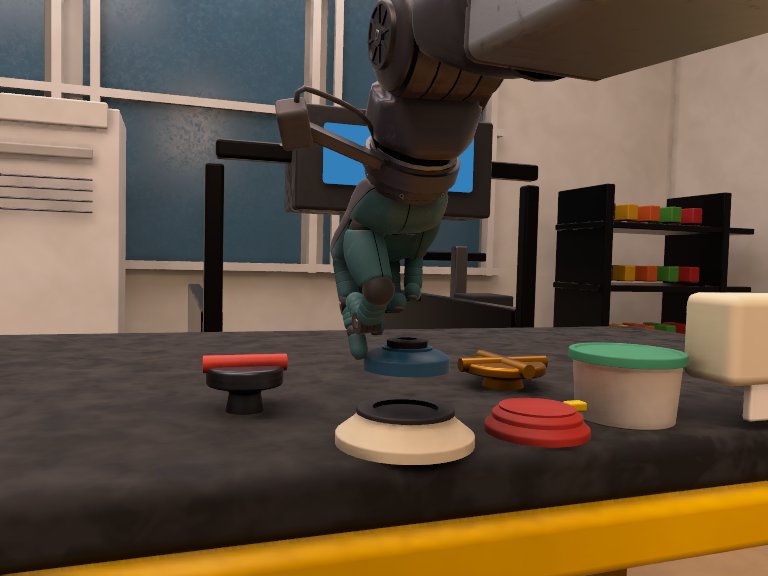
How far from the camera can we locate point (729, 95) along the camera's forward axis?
14.950 ft

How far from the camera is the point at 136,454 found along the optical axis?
442 millimetres

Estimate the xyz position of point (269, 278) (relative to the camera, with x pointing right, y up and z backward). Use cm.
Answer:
(-75.4, 6.3, -407.8)

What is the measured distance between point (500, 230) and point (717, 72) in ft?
6.659

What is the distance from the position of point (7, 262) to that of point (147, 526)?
291.2 centimetres

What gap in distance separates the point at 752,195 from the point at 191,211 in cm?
383.2

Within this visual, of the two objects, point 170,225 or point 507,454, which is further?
point 170,225

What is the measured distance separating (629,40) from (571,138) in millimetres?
4850

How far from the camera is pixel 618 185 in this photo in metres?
4.928

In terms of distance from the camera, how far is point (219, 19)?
3825 millimetres

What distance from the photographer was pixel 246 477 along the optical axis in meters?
0.408

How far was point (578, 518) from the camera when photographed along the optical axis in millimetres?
467

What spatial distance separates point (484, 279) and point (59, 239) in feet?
9.289

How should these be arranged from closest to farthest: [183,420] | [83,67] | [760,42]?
[183,420] < [83,67] < [760,42]

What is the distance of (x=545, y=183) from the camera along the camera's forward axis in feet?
15.461

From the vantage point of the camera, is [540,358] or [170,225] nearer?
[540,358]

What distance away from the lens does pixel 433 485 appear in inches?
17.49

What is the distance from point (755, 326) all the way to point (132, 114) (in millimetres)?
3800

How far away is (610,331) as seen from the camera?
1.331 metres

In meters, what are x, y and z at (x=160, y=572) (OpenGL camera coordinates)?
(-0.134, -0.171, -0.371)

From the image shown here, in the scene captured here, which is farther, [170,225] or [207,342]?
[170,225]

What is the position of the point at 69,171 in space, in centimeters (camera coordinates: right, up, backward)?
(-146.4, 54.2, -288.4)

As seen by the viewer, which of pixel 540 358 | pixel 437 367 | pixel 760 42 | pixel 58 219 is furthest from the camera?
pixel 760 42
